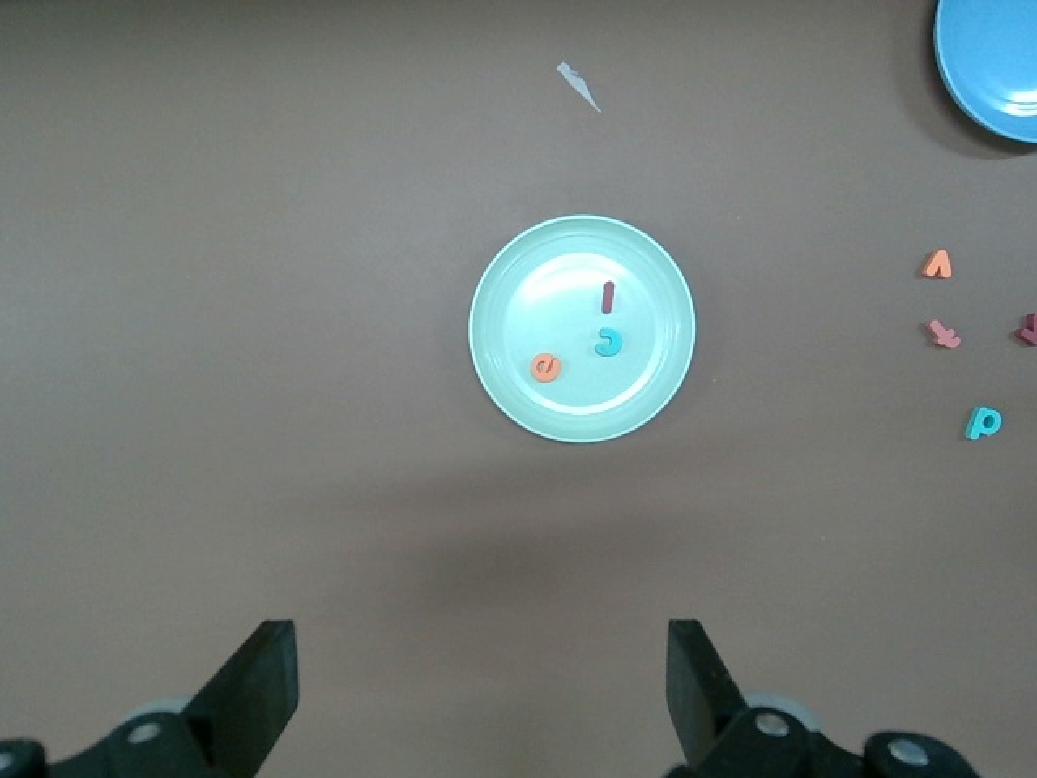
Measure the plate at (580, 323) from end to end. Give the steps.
Real span ≈ 19.7 cm
Edges: (469, 329), (695, 329)
Apparent span = 695 − 469 = 226 px
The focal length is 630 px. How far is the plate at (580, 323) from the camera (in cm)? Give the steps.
Distance = focal length × real span ÷ apparent span = 630 × 19.7 ÷ 226 = 54.9 cm
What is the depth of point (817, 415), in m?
0.58
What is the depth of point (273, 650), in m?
0.14
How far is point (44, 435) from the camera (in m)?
0.58
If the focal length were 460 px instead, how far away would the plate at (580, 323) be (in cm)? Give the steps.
Distance = focal length × real span ÷ apparent span = 460 × 19.7 ÷ 226 = 40.1 cm
